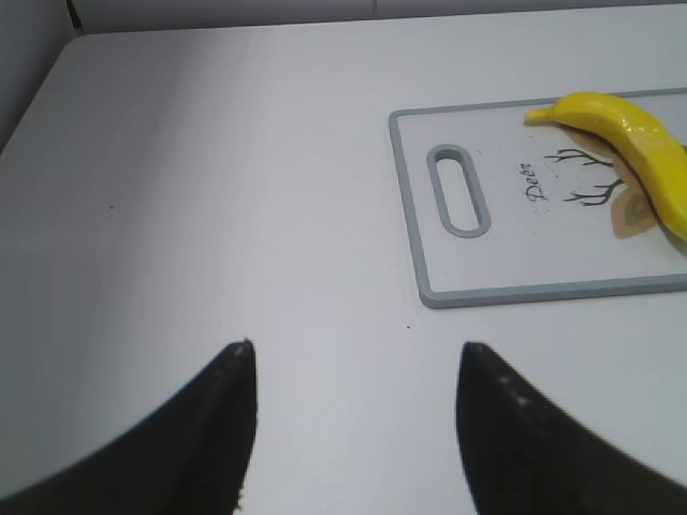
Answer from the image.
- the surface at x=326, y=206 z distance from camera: 46.0 centimetres
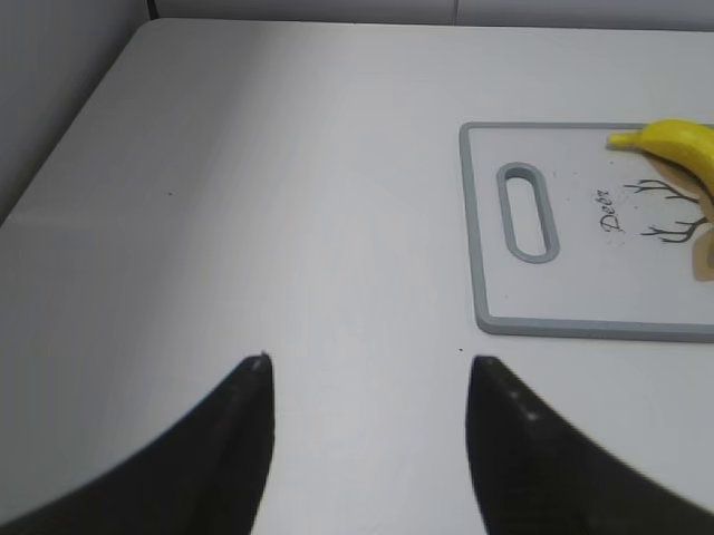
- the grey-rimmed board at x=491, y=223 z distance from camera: 44.5 centimetres
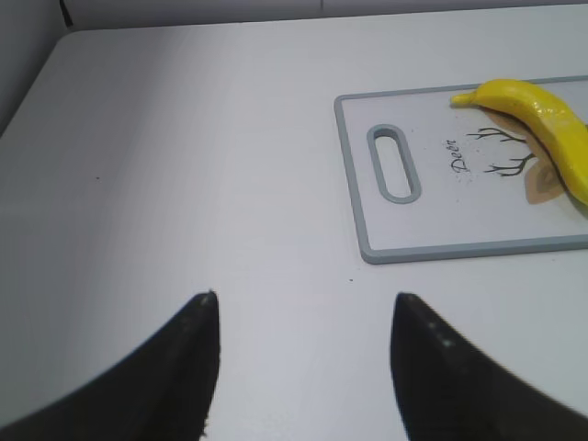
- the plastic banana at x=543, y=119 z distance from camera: 44.9 centimetres
